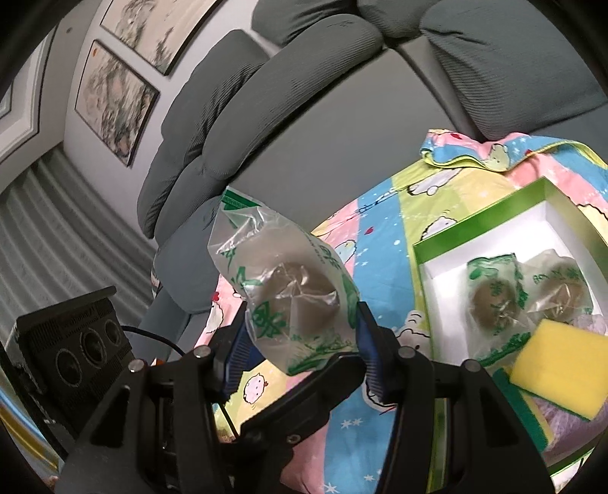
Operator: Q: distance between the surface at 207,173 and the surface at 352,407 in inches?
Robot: 32.6
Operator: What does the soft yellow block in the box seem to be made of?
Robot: It seems to be made of sponge foam.
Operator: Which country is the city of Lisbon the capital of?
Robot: Portugal
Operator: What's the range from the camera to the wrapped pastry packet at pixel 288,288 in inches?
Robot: 3.7
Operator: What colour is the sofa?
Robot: The sofa is dark grey.
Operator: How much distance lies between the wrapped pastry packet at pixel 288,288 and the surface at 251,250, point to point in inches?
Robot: 1.0
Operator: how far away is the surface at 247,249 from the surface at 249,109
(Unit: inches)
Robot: 25.9
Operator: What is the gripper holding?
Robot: A clear plastic packet with green print
